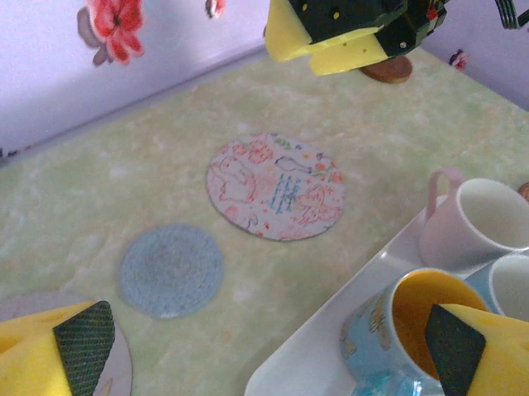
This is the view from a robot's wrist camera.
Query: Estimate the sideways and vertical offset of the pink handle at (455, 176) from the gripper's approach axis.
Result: right: 20.0 centimeters, down: 7.8 centimeters
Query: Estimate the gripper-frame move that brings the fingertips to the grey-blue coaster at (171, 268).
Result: left: 10.3 centimeters, down: 16.0 centimeters, forward: 19.2 centimeters
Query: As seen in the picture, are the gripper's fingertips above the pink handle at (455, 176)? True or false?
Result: false
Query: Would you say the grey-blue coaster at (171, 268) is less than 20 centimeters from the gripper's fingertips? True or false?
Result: false
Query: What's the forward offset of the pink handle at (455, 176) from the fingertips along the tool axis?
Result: 25.1 centimeters
